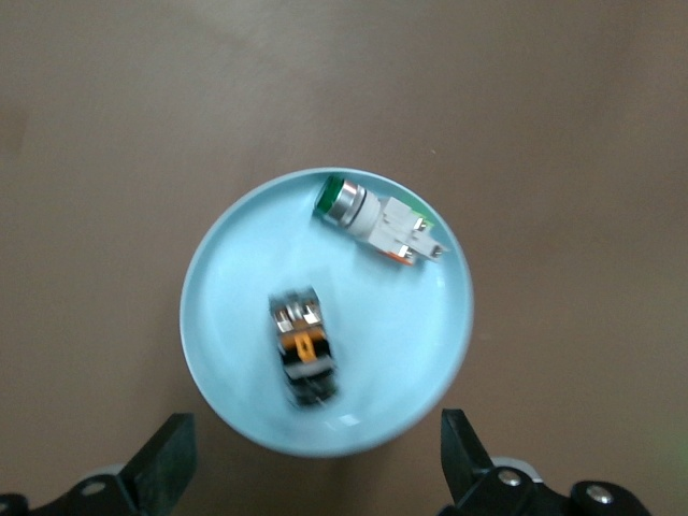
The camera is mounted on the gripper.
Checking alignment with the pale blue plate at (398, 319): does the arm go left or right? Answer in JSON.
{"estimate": "right"}
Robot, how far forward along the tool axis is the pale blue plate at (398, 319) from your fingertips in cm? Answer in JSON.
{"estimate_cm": 12.7}
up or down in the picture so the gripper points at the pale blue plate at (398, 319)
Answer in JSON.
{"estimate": "up"}
